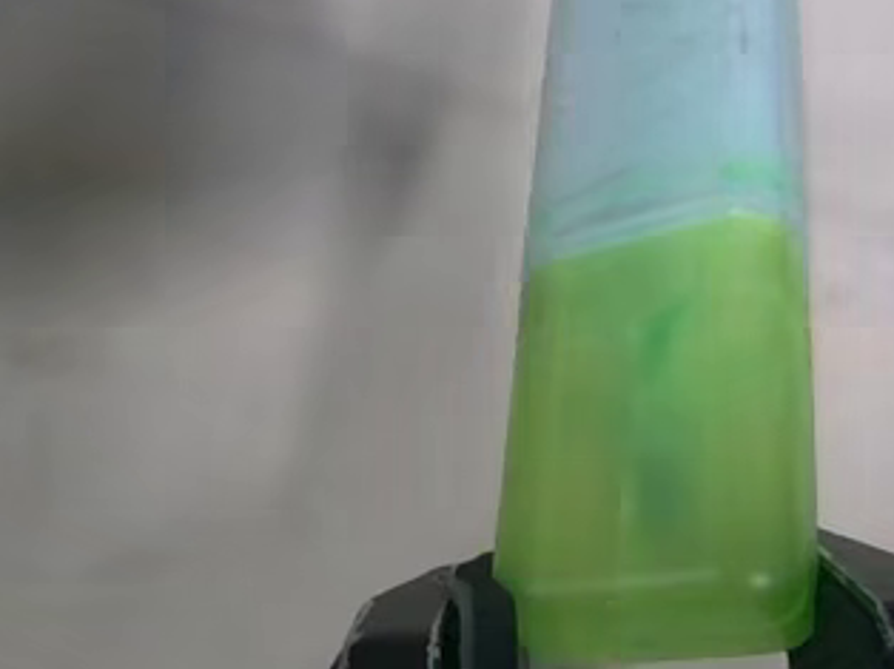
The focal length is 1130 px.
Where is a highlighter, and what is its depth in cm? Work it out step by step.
Pixel: (667, 209)
Edge pixels: (528, 222), (804, 222)
Span in the image = 804 - 528 = 276 px
Actual span ≈ 2.4 cm
Distance from the camera = focal length × actual span / span in the image = 1130 × 2.4 / 276 = 9.8 cm
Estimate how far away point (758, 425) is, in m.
0.085
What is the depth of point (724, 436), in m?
0.084
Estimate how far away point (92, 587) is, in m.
0.121
